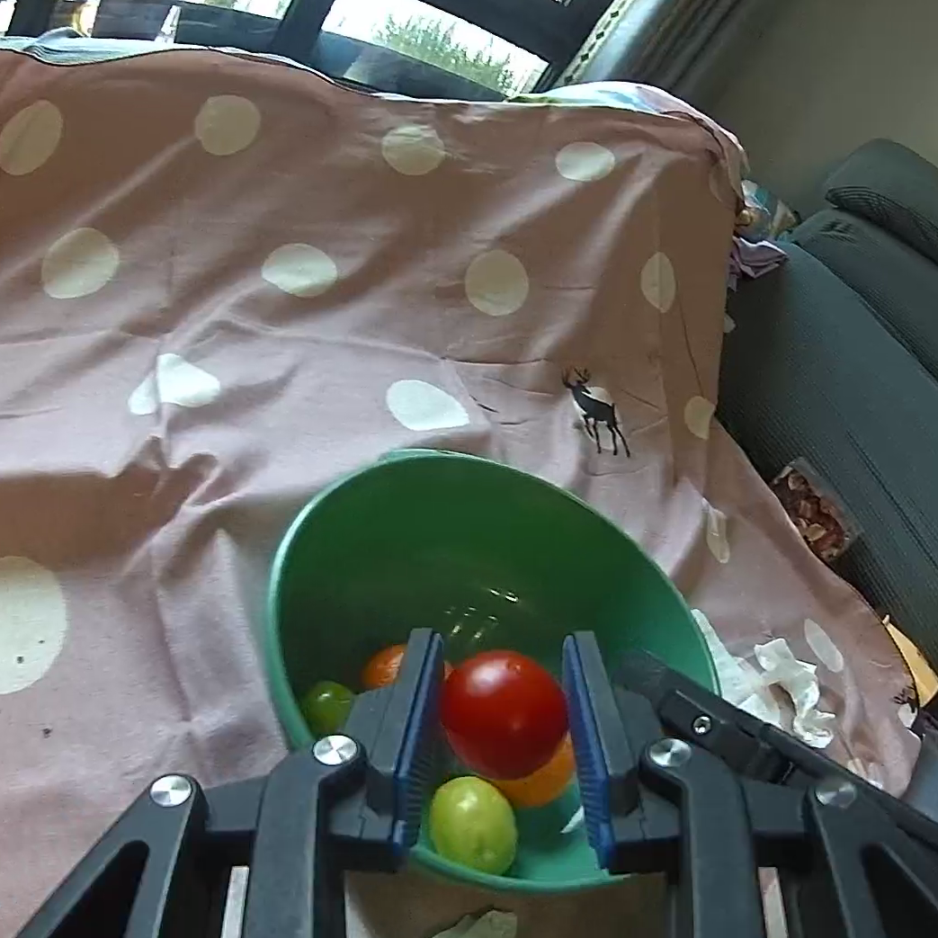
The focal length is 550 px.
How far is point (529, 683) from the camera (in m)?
0.11
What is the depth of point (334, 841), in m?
0.07
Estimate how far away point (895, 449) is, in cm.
59.1
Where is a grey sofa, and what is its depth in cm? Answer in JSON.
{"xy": [914, 426], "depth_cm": 59.5}
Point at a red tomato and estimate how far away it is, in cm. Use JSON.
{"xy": [504, 713], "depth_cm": 10.4}
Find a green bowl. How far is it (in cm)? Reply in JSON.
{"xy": [326, 513], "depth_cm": 21.6}
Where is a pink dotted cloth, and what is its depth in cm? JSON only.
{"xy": [149, 327], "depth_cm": 32.2}
